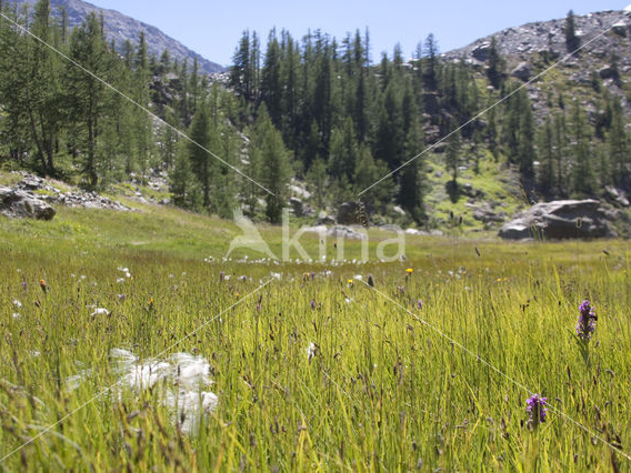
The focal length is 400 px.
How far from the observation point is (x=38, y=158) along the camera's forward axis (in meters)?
37.4

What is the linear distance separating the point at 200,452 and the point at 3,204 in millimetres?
20321

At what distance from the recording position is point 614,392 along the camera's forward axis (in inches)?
69.3

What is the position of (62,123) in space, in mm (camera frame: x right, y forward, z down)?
(-23704, 37314, -10588)

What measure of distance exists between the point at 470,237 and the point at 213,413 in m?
57.2

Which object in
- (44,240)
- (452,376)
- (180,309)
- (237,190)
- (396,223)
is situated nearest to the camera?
(452,376)

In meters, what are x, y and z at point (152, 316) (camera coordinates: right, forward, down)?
(-1.29, 3.14, 0.64)

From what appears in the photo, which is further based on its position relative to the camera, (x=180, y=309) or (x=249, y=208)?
(x=249, y=208)

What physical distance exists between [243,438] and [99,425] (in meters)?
0.48

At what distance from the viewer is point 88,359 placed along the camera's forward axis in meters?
1.91

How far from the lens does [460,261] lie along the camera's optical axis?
14220 millimetres

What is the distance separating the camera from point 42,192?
77.1 ft

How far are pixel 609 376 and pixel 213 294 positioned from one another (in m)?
3.33

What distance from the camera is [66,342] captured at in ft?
7.49

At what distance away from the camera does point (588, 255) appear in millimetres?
18074

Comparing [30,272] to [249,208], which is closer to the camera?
[30,272]

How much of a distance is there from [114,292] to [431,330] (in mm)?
3219

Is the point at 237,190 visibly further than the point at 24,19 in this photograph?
No

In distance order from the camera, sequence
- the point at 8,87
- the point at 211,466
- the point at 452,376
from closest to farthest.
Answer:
the point at 211,466 → the point at 452,376 → the point at 8,87

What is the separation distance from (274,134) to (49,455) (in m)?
53.9

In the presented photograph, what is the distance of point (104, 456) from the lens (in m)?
1.09

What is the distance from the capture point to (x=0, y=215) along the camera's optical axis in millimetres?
16412

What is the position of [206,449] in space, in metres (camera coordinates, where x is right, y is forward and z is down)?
(-0.33, 1.21, 0.65)
